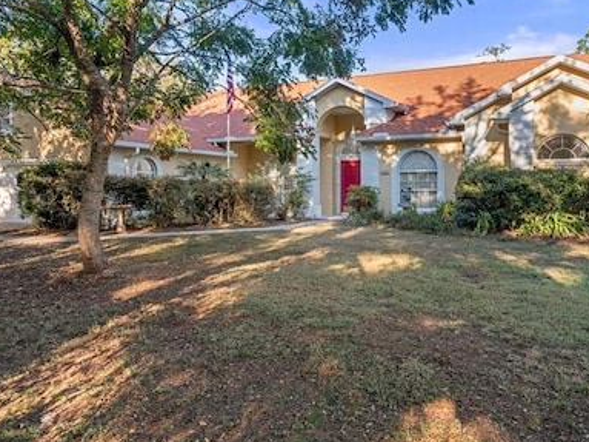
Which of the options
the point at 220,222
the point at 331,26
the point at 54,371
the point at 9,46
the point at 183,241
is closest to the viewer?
the point at 54,371

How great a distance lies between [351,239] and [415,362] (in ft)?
26.8

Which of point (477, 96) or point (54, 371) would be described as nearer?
point (54, 371)

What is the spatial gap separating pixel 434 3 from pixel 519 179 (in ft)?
24.7

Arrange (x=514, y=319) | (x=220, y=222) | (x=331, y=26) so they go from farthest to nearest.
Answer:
1. (x=220, y=222)
2. (x=331, y=26)
3. (x=514, y=319)

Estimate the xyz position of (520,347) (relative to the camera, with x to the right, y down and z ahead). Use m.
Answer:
(2.14, 1.18, 4.75)

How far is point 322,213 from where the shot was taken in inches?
834

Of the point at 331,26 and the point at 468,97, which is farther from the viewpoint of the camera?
the point at 468,97

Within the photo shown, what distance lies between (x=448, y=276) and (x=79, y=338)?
533 cm

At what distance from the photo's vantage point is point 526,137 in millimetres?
14940

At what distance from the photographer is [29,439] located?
3.58 meters

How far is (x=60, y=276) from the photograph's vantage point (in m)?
8.38

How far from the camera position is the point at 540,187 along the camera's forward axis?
40.7ft

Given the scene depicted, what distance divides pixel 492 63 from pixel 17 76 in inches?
723

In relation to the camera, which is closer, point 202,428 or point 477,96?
point 202,428

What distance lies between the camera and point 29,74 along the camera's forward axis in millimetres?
10670

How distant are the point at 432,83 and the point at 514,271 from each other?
14.6 meters

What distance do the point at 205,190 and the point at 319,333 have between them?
40.3 feet

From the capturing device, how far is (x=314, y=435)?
11.1 feet

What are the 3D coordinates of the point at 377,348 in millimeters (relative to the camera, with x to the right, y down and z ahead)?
(783, 1178, 4775)

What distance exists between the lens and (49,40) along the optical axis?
8.69 meters

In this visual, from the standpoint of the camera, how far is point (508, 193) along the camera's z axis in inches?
501

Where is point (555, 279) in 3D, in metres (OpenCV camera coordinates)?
(4.11, 0.91, 7.78)
